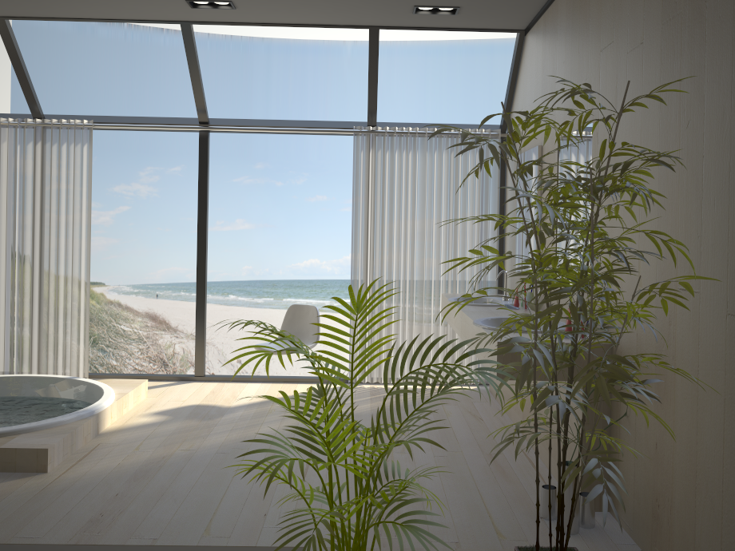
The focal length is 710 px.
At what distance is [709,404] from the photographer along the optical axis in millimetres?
2333

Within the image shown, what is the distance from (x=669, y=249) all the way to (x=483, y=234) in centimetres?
389

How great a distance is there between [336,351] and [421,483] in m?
12.7

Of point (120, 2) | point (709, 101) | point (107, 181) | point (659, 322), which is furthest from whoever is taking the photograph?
point (107, 181)

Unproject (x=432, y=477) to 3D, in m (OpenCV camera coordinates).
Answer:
(0.34, 1.04, 3.73)

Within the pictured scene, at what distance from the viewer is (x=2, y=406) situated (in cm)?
491

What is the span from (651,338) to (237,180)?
13824 millimetres

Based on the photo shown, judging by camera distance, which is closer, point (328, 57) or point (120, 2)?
point (120, 2)

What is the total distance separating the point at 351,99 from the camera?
1586 cm

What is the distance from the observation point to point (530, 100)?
4.90m

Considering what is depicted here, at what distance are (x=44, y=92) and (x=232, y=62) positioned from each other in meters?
3.92

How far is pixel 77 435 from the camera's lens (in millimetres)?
4076

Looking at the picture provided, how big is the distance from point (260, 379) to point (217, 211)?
1045 cm

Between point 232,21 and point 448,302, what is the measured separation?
2.56 m

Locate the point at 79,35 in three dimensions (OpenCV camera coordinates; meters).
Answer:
(-5.91, -4.93, 14.36)

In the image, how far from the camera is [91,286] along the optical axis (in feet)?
48.9

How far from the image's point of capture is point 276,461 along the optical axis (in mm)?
1924

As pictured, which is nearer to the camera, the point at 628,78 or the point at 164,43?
the point at 628,78

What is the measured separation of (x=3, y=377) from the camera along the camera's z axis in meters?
5.22

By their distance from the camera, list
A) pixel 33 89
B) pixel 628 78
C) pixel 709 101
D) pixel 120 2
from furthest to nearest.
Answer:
pixel 33 89 > pixel 120 2 > pixel 628 78 > pixel 709 101

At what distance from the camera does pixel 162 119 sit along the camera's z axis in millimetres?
5766

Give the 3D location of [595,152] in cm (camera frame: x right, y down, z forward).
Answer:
(114, -62, 349)

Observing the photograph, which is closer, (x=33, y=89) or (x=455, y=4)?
(x=455, y=4)
